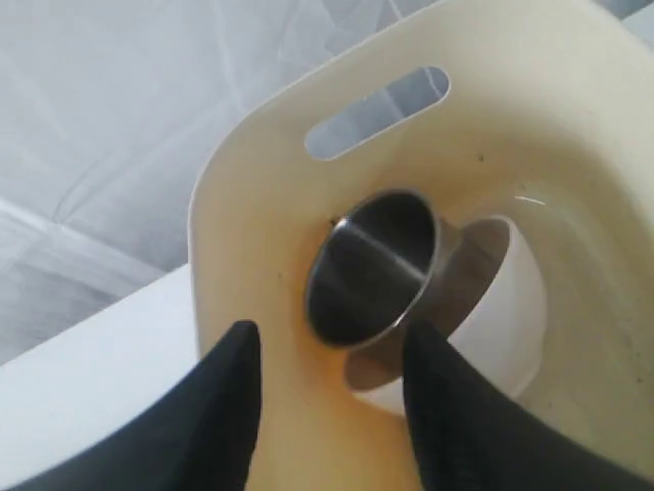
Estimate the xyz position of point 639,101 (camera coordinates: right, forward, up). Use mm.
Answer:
(108, 175, 42)

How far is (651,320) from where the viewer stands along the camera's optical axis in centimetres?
24.7

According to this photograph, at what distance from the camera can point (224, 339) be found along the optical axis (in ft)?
0.345

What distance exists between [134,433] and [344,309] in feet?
0.673

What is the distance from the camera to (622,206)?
0.773 feet

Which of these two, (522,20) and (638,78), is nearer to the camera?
(638,78)

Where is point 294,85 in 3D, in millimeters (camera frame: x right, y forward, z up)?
(-14, 224, 61)

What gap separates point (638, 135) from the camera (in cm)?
18.8

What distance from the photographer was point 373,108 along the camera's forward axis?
1.372 feet

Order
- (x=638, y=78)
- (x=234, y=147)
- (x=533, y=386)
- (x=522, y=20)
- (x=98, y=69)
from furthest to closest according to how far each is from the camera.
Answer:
(x=98, y=69), (x=533, y=386), (x=234, y=147), (x=522, y=20), (x=638, y=78)

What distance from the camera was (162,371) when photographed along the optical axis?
37.9cm

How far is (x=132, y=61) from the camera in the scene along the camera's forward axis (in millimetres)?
342

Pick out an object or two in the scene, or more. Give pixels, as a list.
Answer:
- steel mug (374,271)

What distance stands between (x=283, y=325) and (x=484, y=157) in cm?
14.6

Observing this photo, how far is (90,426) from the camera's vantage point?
38.5cm

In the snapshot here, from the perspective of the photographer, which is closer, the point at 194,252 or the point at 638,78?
the point at 638,78

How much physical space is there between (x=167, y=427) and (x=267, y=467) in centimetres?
12.3

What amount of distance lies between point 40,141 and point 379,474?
1.033 feet
